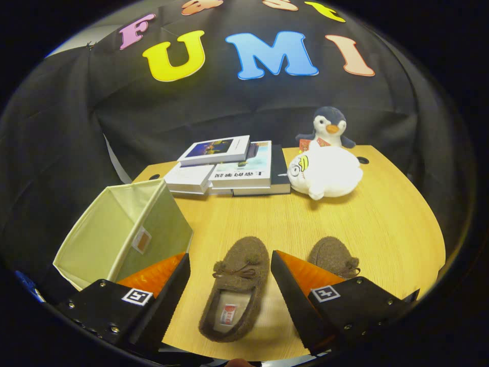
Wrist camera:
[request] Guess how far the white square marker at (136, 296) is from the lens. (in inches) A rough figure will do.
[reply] about 2 inches
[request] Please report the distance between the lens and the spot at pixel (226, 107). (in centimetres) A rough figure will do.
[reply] about 69 centimetres
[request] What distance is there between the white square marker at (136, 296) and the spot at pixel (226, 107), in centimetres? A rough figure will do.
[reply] about 79 centimetres
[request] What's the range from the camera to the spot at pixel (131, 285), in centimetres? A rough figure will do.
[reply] about 7 centimetres
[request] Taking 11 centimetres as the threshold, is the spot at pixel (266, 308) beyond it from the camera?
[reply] yes
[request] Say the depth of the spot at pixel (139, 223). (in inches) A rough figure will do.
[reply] about 8 inches
